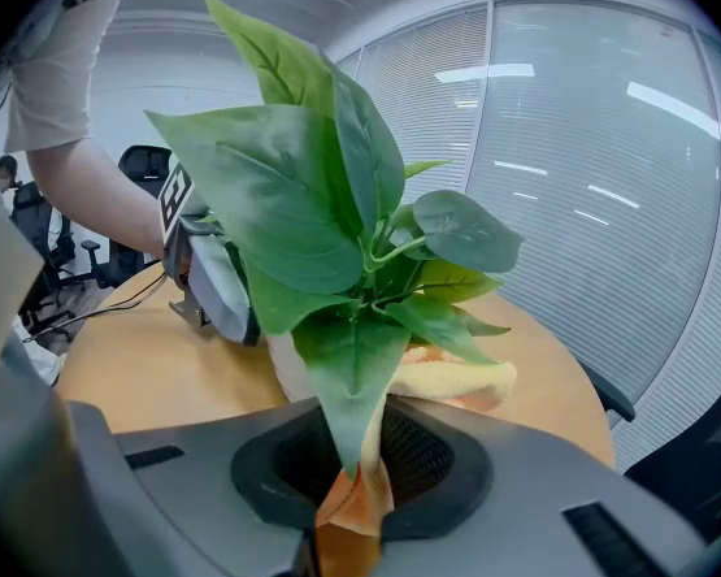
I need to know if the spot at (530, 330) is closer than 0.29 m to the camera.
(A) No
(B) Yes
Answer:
A
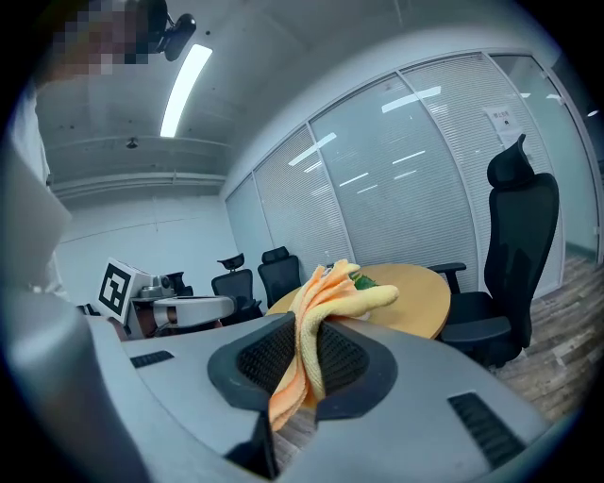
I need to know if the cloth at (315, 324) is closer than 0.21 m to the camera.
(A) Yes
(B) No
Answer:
A
